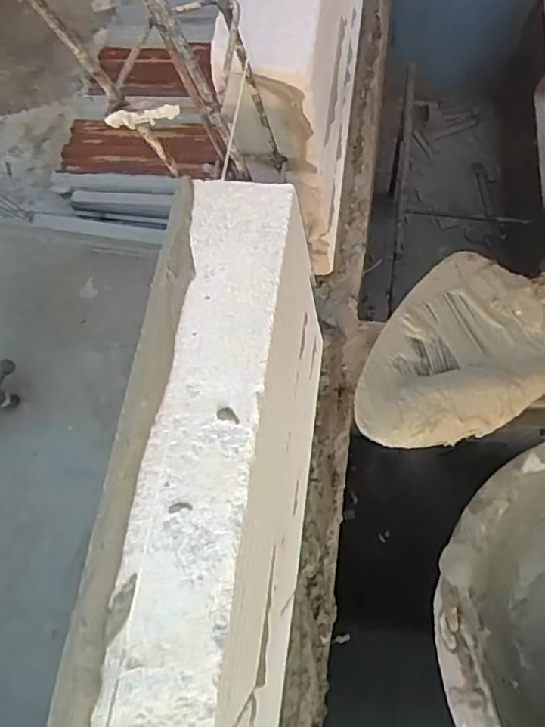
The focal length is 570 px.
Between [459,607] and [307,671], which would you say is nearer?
[459,607]

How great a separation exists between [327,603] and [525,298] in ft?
2.54

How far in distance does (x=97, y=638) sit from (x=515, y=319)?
0.32 m

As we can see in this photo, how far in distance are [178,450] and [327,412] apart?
2.011ft

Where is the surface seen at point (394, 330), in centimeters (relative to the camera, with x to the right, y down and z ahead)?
(6.9, -2.1, 31.5)

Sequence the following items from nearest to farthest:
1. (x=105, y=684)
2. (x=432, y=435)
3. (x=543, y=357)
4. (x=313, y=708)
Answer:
(x=432, y=435)
(x=543, y=357)
(x=105, y=684)
(x=313, y=708)

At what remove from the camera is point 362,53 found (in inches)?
45.07

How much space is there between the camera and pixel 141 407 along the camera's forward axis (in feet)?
1.39

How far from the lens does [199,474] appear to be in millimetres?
422

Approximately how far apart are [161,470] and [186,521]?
1.49 inches

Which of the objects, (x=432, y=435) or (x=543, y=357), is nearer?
(x=432, y=435)

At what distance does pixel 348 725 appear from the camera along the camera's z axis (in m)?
1.83

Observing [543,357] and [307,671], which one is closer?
[543,357]

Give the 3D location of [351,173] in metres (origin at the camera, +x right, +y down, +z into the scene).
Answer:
(0.159, -0.391, 1.089)

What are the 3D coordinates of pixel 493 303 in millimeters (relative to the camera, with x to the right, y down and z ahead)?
(138, -39, 338)

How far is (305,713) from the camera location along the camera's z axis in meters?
0.95

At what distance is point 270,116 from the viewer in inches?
21.07

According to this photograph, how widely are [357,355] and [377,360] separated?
2.482 feet

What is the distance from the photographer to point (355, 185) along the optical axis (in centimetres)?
109.9

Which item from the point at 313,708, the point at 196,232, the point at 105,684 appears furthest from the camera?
the point at 313,708

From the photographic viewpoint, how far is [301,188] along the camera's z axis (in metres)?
0.69

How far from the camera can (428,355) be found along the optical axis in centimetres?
31.6

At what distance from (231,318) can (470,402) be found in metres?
0.20
